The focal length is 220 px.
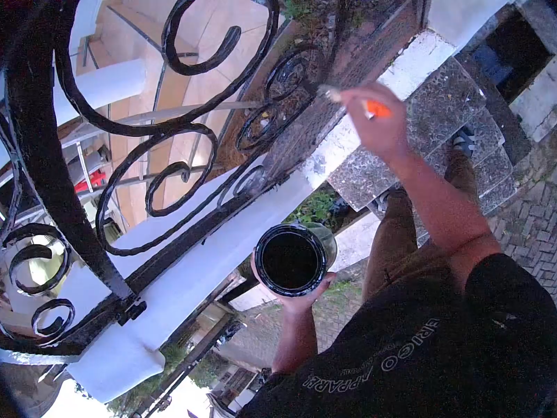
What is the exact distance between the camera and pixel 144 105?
1.07 m

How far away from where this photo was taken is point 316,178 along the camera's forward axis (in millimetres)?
1039

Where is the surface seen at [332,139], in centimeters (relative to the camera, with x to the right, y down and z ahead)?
(23.4, -30.9, 89.4)

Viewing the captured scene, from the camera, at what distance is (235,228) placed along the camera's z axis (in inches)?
29.72

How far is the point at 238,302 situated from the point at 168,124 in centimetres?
468.3

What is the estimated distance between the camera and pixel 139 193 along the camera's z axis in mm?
2072

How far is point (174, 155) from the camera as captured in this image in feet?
5.03

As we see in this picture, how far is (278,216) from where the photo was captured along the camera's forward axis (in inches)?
36.59

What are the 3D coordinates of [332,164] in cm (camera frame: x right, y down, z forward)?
(24.6, -20.7, 96.0)

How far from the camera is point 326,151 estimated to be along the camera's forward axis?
3.093 feet

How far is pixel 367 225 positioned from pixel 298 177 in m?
1.08

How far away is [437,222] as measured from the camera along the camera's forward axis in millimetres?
268

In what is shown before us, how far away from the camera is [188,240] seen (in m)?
0.51

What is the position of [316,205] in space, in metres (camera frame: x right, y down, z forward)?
(0.401, -0.042, 2.242)

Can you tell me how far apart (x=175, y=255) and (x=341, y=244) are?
1777mm
